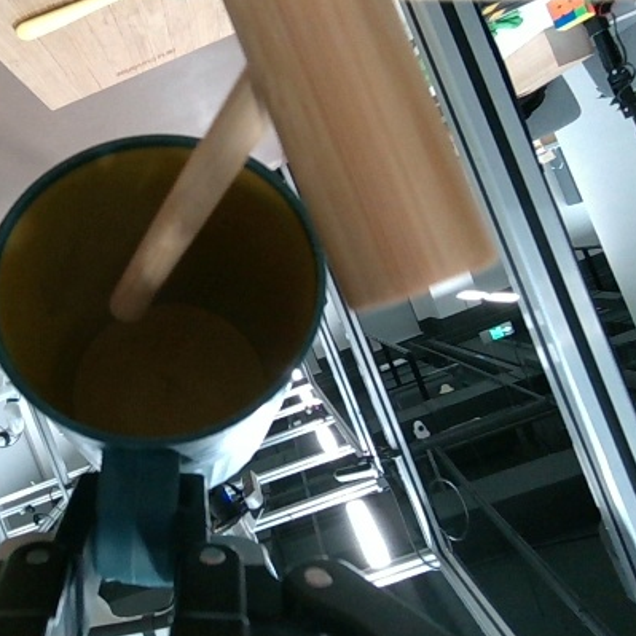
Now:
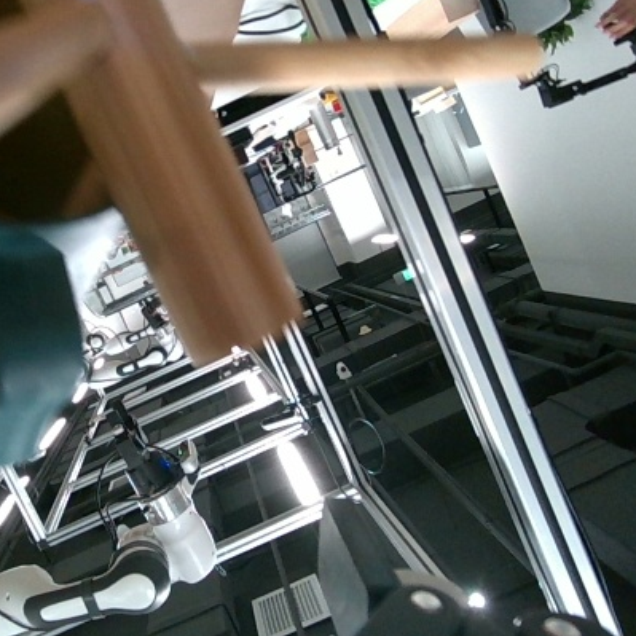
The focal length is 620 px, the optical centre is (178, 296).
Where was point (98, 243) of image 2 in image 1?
moved
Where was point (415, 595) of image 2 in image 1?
on the gripper
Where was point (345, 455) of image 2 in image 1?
[424, 517]
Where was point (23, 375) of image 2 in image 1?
moved
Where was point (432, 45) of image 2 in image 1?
out of view
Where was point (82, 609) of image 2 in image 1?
out of view
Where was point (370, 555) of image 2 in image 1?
on the gripper
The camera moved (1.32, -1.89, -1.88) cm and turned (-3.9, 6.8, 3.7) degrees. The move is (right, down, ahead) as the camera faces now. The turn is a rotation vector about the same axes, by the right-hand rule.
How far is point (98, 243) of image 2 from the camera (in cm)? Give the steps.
In image 1: it moved, so can't triangulate
Depth by eye ≈ 12.6 cm
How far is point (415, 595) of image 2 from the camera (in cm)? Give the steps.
In image 1: it moves with the camera, so can't triangulate
Depth by eye ≈ 10.6 cm
